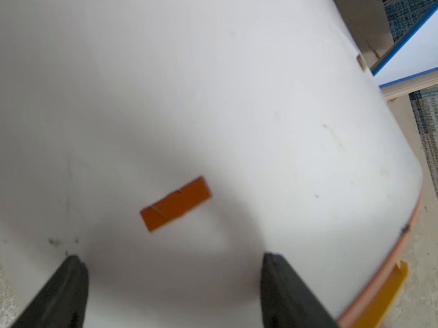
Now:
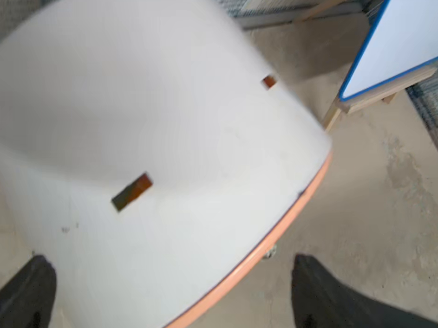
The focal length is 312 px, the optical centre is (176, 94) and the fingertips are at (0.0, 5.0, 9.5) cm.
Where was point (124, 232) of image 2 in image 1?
[157, 262]
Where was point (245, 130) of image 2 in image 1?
[336, 127]
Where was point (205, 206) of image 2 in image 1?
[288, 240]
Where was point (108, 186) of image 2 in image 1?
[139, 189]
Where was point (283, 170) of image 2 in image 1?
[384, 195]
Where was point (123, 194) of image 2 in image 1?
[162, 205]
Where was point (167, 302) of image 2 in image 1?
out of view
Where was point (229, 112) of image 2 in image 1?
[318, 96]
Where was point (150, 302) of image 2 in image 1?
out of view
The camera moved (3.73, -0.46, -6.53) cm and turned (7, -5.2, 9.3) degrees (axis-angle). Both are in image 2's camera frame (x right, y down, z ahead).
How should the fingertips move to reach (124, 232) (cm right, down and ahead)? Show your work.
Match in image 1: (157, 262)
Lens distortion: small
Without the rotation = (157, 262) rotated by (-7, 5.2, -9.3) degrees = (218, 314)
Parallax in x = 218 - 124 = 94 px
Pixels from centre = 218 - 176 = 42 px
Depth = (focal length * move right - pixels from centre * move ahead) / parallax = (312 * 3.73 - 42 * (-6.53)) / 94 = (1163.76 - (-274.26)) / 94 = 1438.02 / 94 = 15.3 cm
Right of the camera ≈ -2.5 cm
Down from the camera ≈ 6.3 cm
From the fingertips = (right, down, depth) - fingertips = (-2.5, 6.3, 15.3) - (0.0, 5.0, 9.5) = (-2.5, 1.3, 5.8) cm
Is that point where the fingertips would close? no
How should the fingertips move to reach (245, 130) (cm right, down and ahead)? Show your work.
Match in image 1: (336, 127)
Lens distortion: small
Without the rotation = (336, 127) rotated by (-7, 5.2, -9.3) degrees = (383, 138)
Parallax in x = 383 - 245 = 138 px
Pixels from centre = 383 - 176 = 207 px
Depth = (focal length * move right - pixels from centre * move ahead) / parallax = (312 * 3.73 - 207 * (-6.53)) / 138 = (1163.76 - (-1351.71)) / 138 = 2515.47 / 138 = 18.2 cm
Right of the camera = (x - centre x) * depth / focal length = (245 - 176) * 18.2 / 312 = 4.0 cm
Down from the camera = (y - centre y) * depth / focal length = (130 - 94) * 18.2 / 312 = 2.1 cm
From the fingertips = (right, down, depth) - fingertips = (4.0, 2.1, 18.2) - (0.0, 5.0, 9.5) = (4.0, -2.9, 8.7) cm
Is that point where the fingertips would close? no
